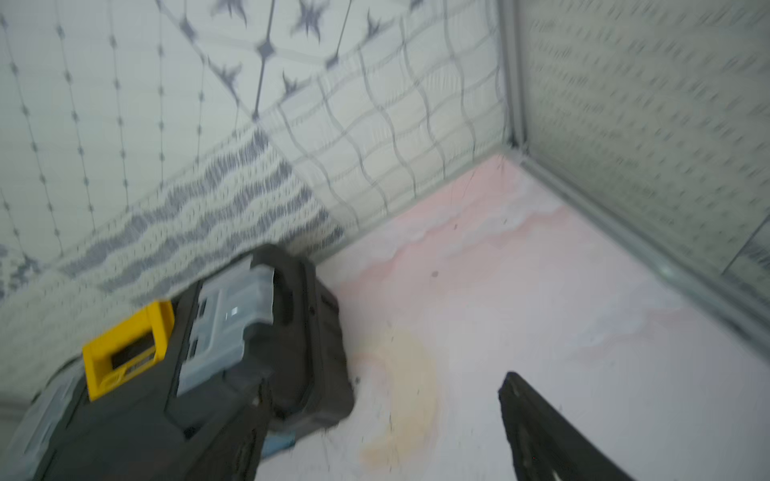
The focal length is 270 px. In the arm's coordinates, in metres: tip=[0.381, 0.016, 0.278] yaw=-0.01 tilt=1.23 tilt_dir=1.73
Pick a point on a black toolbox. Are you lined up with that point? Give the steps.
Black toolbox: pixel (208, 375)
Going straight down, the gripper lands at: (494, 462)
Error right in the picture ≈ -0.226 m
Error up in the picture ≈ 0.054 m
Picture right, in the arm's axes = (cos(yaw), sin(yaw)) = (cos(-0.01), sin(-0.01)) = (1.000, -0.010)
Picture up, in the arm's axes = (-sin(yaw), cos(yaw)) = (0.010, 1.000)
Move = error right × picture right + error up × picture up = -0.226 × (1.000, -0.010) + 0.054 × (0.010, 1.000) = (-0.225, 0.056) m
Target = tip + move = (0.381, 0.016) + (-0.225, 0.056) = (0.156, 0.072) m
Length of the move = √((-0.225)² + 0.056²) = 0.232 m
Lined up (within 0.02 m)? 0.232 ≥ 0.02, so no
